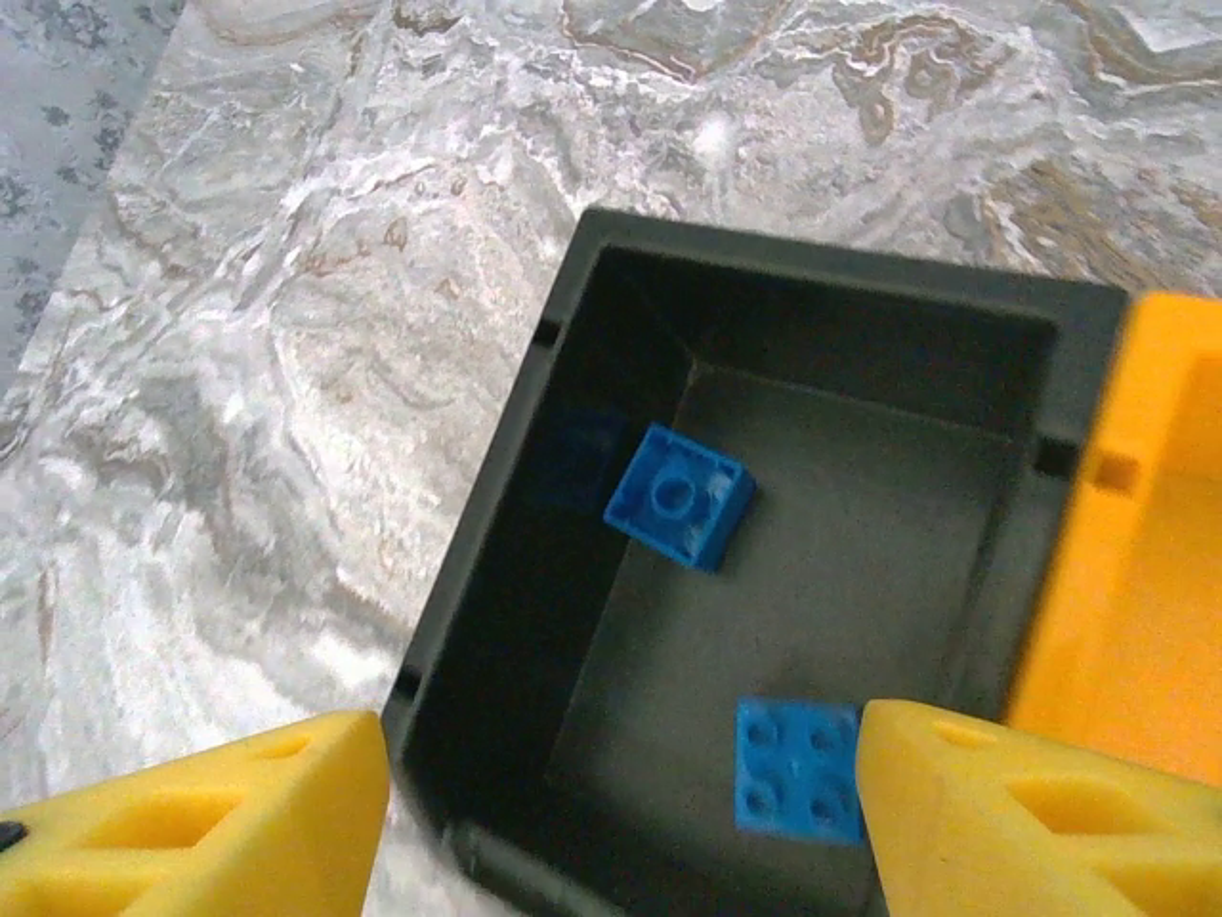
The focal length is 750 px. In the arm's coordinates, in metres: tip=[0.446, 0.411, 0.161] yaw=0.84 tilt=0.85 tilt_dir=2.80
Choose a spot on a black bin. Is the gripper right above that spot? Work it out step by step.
Black bin: pixel (821, 293)
Where the gripper would land: (796, 725)
Gap right in the picture ~ 0.024 m
Gap up in the picture ~ 0.090 m
Picture right, in the arm's axes = (cos(yaw), sin(yaw)) = (cos(0.84), sin(0.84)) = (0.667, 0.745)
Picture up, in the arm's axes = (-sin(yaw), cos(yaw)) = (-0.745, 0.667)
Move = gap right * picture right + gap up * picture up = 0.024 * (0.667, 0.745) + 0.090 * (-0.745, 0.667) = (-0.051, 0.078) m
Target = tip + move = (0.446, 0.411) + (-0.051, 0.078) = (0.395, 0.489) m
Length of the move = sqrt((-0.051)**2 + 0.078**2) = 0.093 m
Lined up (within 0.02 m)? 0.093 >= 0.02, so no
